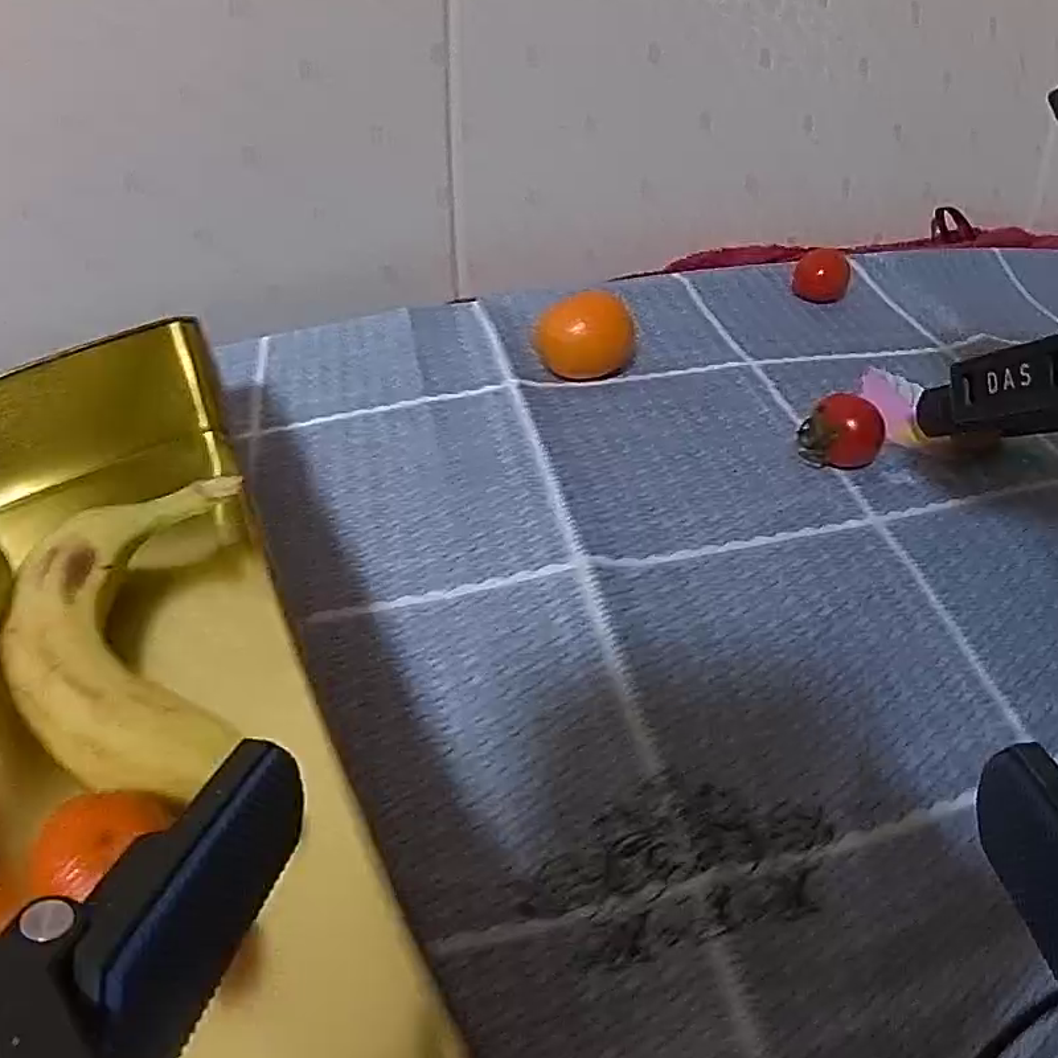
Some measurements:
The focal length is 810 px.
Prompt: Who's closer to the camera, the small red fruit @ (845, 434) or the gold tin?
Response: gold tin

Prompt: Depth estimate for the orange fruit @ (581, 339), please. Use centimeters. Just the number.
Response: 31.6

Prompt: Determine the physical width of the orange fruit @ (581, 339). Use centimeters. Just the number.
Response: 4.0

